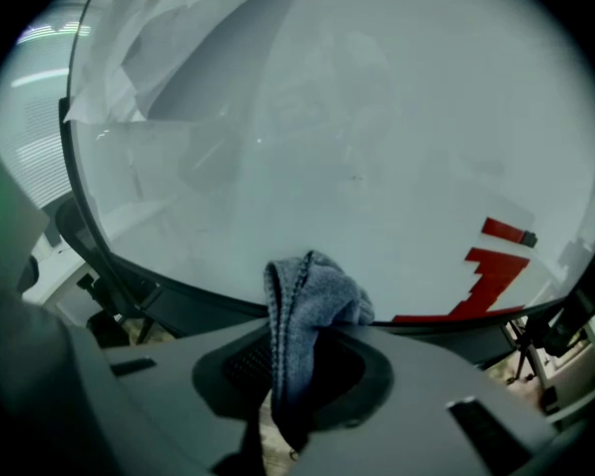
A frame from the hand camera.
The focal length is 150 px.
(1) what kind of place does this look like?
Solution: An office with a whiteboard
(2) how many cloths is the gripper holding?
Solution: There is one cloth in the gripper.
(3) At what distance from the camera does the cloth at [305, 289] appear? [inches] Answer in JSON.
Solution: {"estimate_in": 3.3}
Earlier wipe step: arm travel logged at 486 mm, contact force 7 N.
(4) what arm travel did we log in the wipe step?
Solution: The logged arm travel was 486 mm.
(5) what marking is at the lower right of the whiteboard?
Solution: There's a bold red shape with stepped, jagged edges there.
